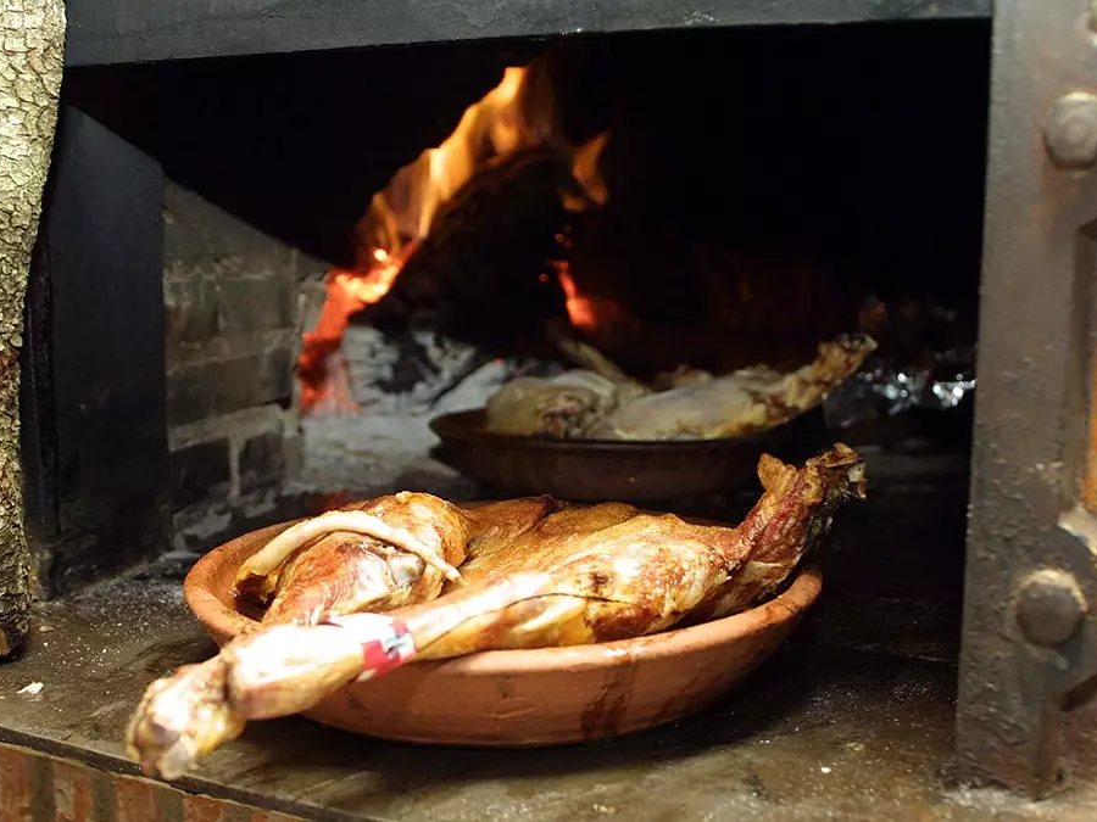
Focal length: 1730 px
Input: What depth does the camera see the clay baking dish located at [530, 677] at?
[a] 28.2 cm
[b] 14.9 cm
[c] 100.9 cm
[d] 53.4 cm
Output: c
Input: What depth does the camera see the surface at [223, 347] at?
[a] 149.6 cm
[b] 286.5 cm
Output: a
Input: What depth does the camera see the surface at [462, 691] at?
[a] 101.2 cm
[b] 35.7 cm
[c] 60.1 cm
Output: a
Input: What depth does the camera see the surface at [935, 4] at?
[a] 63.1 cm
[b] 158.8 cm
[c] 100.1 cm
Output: c
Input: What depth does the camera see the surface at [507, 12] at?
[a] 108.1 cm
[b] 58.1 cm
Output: a
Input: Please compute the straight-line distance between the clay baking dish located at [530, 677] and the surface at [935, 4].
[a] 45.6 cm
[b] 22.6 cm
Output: a
